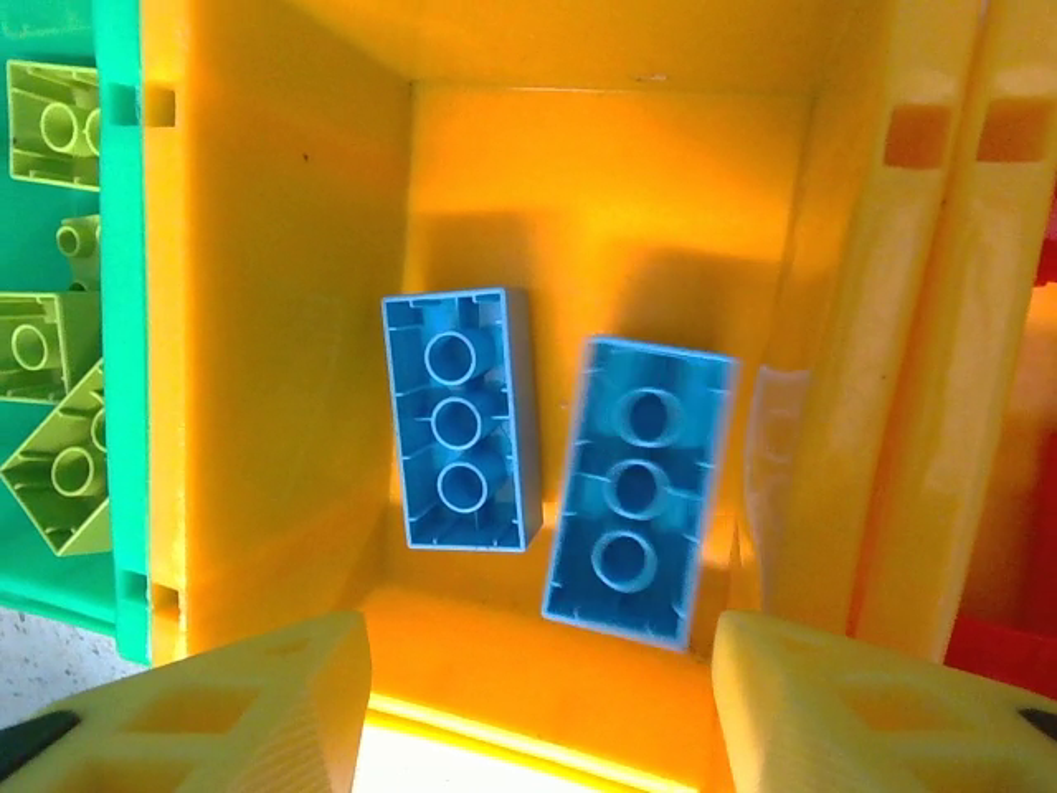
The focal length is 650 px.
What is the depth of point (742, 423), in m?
0.160
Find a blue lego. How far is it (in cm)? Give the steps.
Pixel: (654, 403)
Opposite edges: (612, 634), (665, 348)
Size in pixels = √((665 - 612)² + (634 - 348)²) = 291 px
True size ≈ 6.4 cm
Distance from the camera = focal length × true size / size in pixels = 650 × 6.4 / 291 = 14.3 cm
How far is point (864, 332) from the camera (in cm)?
8.1
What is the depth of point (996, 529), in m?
0.148
